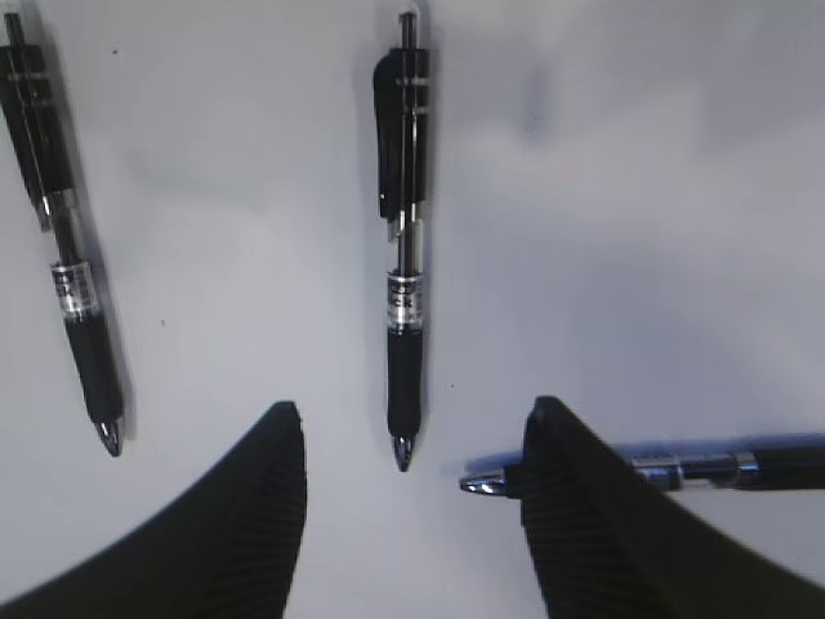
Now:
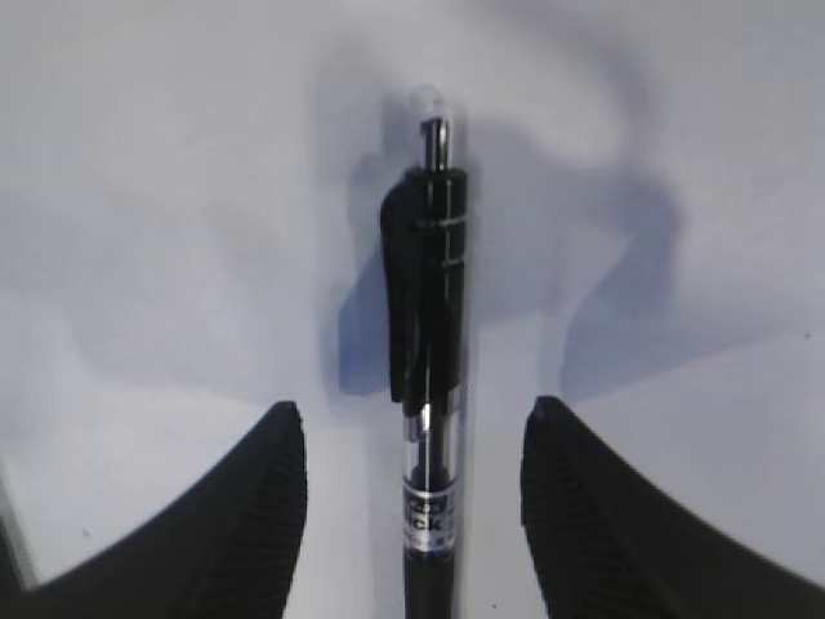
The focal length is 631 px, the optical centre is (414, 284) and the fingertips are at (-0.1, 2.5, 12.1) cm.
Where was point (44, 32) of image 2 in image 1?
out of view
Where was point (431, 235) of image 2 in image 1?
[405, 90]
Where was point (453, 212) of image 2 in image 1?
[419, 74]
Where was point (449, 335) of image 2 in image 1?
[417, 160]
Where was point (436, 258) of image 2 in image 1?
[408, 105]
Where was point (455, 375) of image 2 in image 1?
[423, 193]
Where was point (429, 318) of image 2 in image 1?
[404, 147]
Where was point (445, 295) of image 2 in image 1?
[414, 134]
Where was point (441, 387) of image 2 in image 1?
[412, 197]
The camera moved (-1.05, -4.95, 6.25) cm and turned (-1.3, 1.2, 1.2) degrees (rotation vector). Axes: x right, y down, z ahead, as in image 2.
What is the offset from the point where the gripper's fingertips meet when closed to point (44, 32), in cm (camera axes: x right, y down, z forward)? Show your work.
Match in image 1: out of view, so can't triangulate
Depth ≈ 11.2 cm
Right of the camera = (x - centre x) · depth / focal length = (44 - 414) · 11.2 / 631 = -6.6 cm
Down from the camera = (y - centre y) · depth / focal length = (32 - 284) · 11.2 / 631 = -4.5 cm
Offset = (right, down, depth) - fingertips = (-6.6, -4.5, 11.2) - (-0.1, 2.5, 12.1) = (-6.5, -7.0, -0.9) cm
Between the fingers? no
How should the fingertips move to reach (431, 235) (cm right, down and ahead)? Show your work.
Match in image 1: (405, 90)
Lens distortion: small
Without the rotation = (405, 90) rotated by (1.3, -1.2, -1.2) degrees = (387, 74)
Parallax in y = 74 - 235 = -161 px
Pixels from centre = 74 - 284 = -210 px
Depth = (focal length · move down - pixels from centre · move ahead) / parallax = (631 · (-4.95) - (-210) · 6.25) / (-161) = (-3123.45 - (-1312.5)) / (-161) = -1810.95 / (-161) = 11.2 cm
Right of the camera = (x - centre x) · depth / focal length = (431 - 414) · 11.2 / 631 = 0.3 cm
Down from the camera = (y - centre y) · depth / focal length = (235 - 284) · 11.2 / 631 = -0.9 cm
Offset = (right, down, depth) - fingertips = (0.3, -0.9, 11.2) - (-0.1, 2.5, 12.1) = (0.4, -3.4, -0.9) cm
Between the fingers? no
